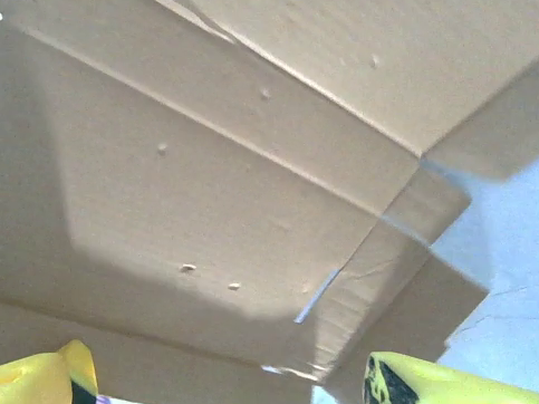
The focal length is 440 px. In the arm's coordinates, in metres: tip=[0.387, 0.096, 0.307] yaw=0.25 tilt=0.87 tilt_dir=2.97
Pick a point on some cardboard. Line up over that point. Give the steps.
Cardboard: at (195, 186)
Going straight down, the gripper lands at: (538, 218)
Offset right in the image ≈ -0.143 m
Offset up in the image ≈ 0.025 m
Image right, in the arm's axes = (cos(yaw), sin(yaw)) = (cos(0.25), sin(0.25)) = (0.969, 0.247)
Image up, in the arm's axes = (-sin(yaw), cos(yaw)) = (-0.247, 0.969)
Move = offset right × image right + offset up × image up = -0.143 × (0.969, 0.247) + 0.025 × (-0.247, 0.969) = (-0.145, -0.011) m
New position = tip + move = (0.387, 0.096) + (-0.145, -0.011) = (0.242, 0.085) m
Length of the move = √((-0.145)² + (-0.011)²) = 0.145 m
Lined up already (within 0.02 m)? 0.145 ≥ 0.02, so no
